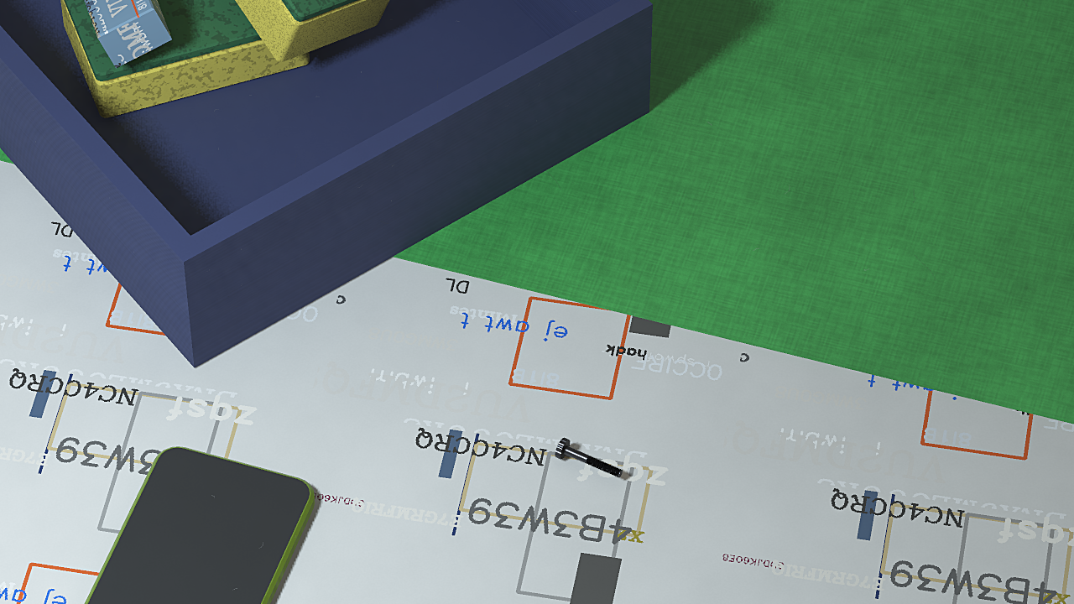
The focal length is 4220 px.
viewer distance to the point at x=574, y=140:
2.0 m
the bolt seen at x=584, y=458 camera distance:
1.9 m
the point at x=344, y=389 distance from lens:
1.9 m
camera depth of the point at x=1065, y=185:
2.0 m
camera-to-point at x=171, y=93 distance:
2.0 m
the point at x=171, y=93 → the bolt seen at x=584, y=458 length:
0.3 m
